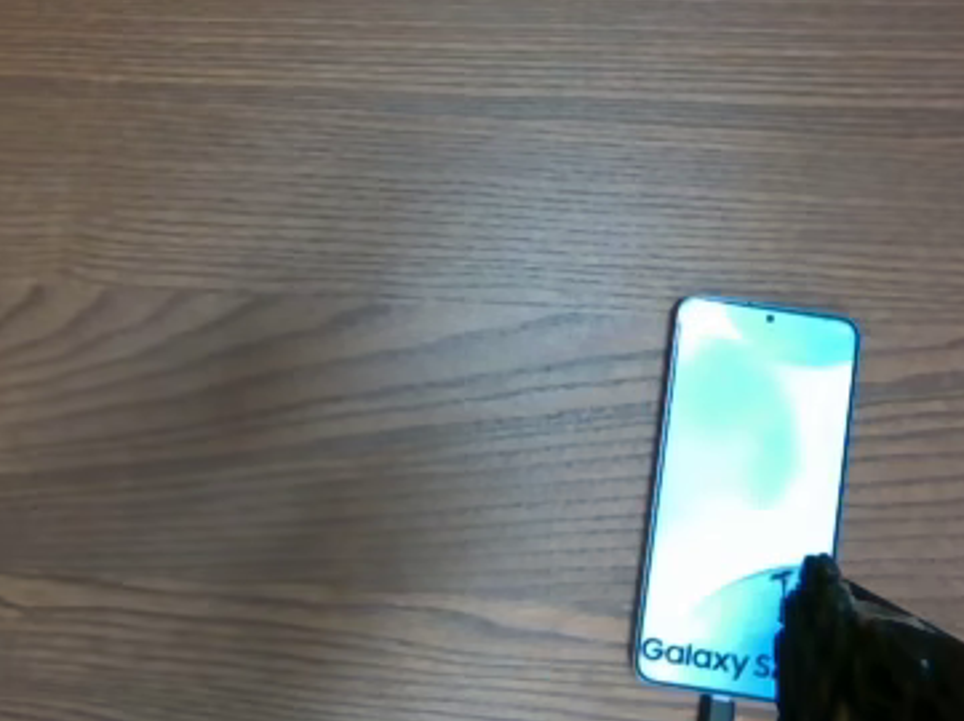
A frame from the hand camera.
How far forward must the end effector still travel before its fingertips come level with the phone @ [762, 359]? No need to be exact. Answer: About 9 in, forward only.
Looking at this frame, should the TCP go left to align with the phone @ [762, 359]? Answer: No.
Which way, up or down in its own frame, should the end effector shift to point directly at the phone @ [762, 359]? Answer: Go down.
